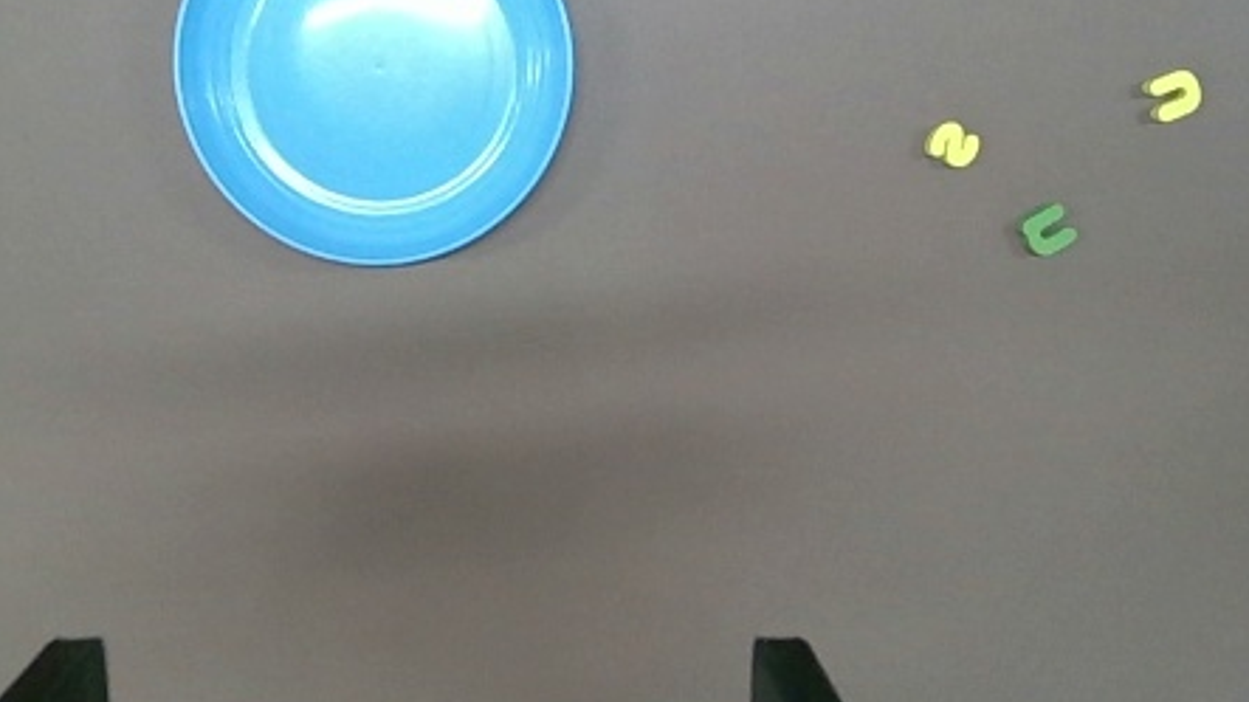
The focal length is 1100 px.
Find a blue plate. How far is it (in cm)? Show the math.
Pixel: (370, 40)
Endpoints: (176, 63), (570, 63)
Span in pixels = 570 - 176 = 394 px
Physical span ≈ 19.6 cm
Depth = focal length * physical span / span in pixels = 1100 * 19.6 / 394 = 54.7 cm
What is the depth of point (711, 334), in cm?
58.6
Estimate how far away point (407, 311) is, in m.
0.583
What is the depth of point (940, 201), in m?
0.577
